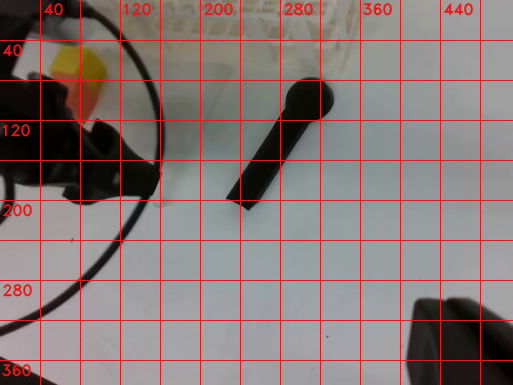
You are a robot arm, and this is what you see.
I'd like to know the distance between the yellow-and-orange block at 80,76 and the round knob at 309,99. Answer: The actual distance between the yellow-and-orange block at 80,76 and the round knob at 309,99 is close to 22 centimeters.
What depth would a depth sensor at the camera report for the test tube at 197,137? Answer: The camera's distance to the test tube at 197,137 comes out to 46 centimeters.
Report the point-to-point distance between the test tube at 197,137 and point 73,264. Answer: The segment joining the test tube at 197,137 and point 73,264 has a length of 16 centimeters.
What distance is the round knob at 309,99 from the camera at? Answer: The estimated depth of the round knob at 309,99 from the camera is 44 centimeters.
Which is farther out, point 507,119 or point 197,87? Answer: Between point 507,119 and point 197,87, the one lying at greater depth is point 197,87.
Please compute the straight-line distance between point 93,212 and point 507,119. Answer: Taking depth into account, point 93,212 and point 507,119 are 37 centimeters apart.
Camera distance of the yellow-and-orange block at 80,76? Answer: The yellow-and-orange block at 80,76 has a depth from the camera of 46 centimeters.
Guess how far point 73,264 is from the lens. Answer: The distance from the camera to point 73,264 is 44 centimeters.
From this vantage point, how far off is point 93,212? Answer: Along the camera's viewing axis, point 93,212 is 46 centimeters out.
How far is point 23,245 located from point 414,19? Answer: The vector from point 23,245 to point 414,19 has a length of 42 centimeters.
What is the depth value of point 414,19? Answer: The estimated depth of point 414,19 from the camera is 46 centimeters.
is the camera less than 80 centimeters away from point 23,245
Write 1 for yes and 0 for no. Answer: 1
